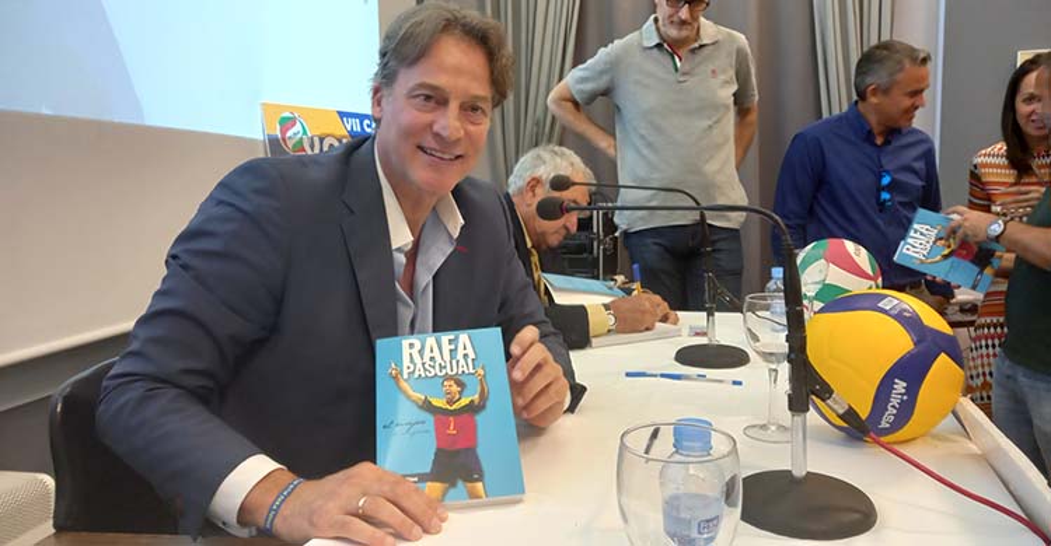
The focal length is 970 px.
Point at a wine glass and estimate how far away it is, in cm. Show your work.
Pixel: (770, 353)
Edge pixels: (765, 293), (771, 443)
Size in pixels = sqrt((771 - 765)^2 + (443 - 293)^2) = 150 px
Real size: about 19.2 cm
Distance = focal length * real size / size in pixels = 970 * 19.2 / 150 = 124.2 cm
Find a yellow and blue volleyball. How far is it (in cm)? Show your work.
Pixel: (887, 361)
Edge pixels: (821, 308), (948, 413)
Size in pixels = sqrt((948 - 821)^2 + (413 - 308)^2) = 165 px
Real size: about 19.5 cm
Distance = focal length * real size / size in pixels = 970 * 19.5 / 165 = 114.6 cm
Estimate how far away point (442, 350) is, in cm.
109.4
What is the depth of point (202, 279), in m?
1.140
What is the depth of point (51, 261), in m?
1.611
